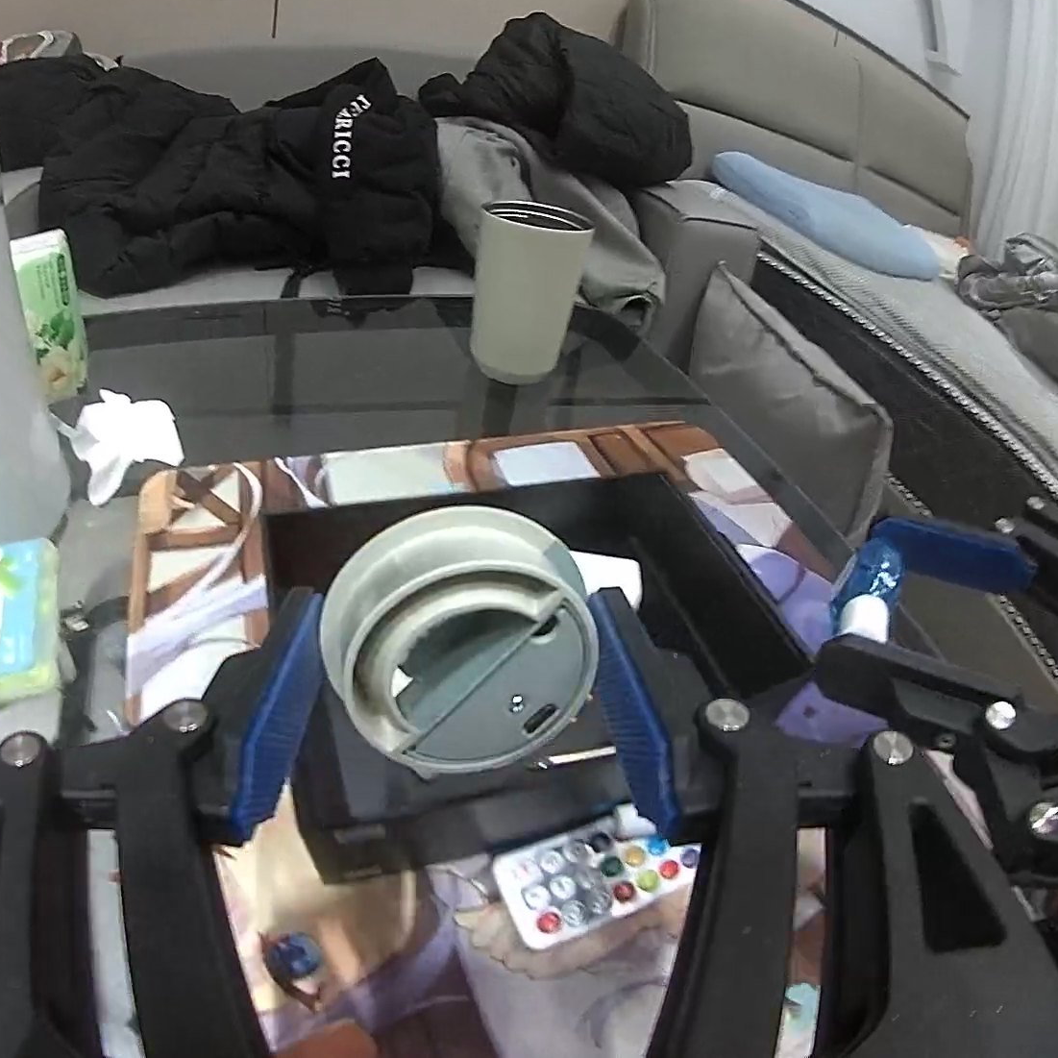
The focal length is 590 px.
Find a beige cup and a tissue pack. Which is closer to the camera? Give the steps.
Beige cup: at (534, 249), depth: about 38.8 cm
Tissue pack: at (0, 656), depth: about 16.8 cm
Comparison: 16.8 < 38.8
Closer to the camera: tissue pack
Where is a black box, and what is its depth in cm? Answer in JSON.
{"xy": [379, 795], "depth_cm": 18.9}
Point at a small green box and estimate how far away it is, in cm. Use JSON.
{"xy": [42, 261], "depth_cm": 30.6}
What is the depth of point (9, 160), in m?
0.72
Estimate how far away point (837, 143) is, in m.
1.42
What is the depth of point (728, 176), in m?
1.25
